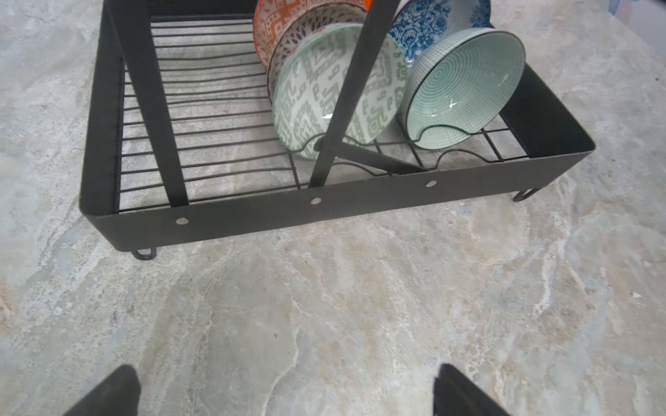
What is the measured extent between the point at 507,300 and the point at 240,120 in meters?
0.301

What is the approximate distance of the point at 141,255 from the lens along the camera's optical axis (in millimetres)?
224

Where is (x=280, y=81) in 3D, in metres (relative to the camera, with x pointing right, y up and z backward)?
(-0.047, 0.102, -0.258)

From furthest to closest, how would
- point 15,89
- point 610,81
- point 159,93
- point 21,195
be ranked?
point 610,81
point 15,89
point 21,195
point 159,93

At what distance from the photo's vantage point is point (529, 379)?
26.5cm

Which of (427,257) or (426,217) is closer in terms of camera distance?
(427,257)

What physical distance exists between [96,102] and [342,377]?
10.66 inches

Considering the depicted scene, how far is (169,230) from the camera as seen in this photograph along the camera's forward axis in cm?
20.2

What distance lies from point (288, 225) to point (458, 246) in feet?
0.541

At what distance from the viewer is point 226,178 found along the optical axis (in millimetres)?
281

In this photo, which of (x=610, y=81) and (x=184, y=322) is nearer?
(x=184, y=322)

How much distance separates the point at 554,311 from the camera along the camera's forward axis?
300mm

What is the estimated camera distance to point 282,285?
24.9cm

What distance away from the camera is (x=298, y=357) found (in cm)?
22.7

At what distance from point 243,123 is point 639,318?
0.406 m

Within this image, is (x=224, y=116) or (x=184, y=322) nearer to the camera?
(x=184, y=322)

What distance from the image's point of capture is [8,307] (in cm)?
18.9

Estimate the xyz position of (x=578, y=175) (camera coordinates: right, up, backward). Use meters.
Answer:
(0.274, 0.035, -0.395)

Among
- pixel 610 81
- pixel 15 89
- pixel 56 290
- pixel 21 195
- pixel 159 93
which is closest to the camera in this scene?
pixel 159 93

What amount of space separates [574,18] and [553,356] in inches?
22.29

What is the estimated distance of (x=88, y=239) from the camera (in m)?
0.224

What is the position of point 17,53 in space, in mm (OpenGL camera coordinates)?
(-356, 164, -293)

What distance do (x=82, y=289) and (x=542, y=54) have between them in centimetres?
64.7
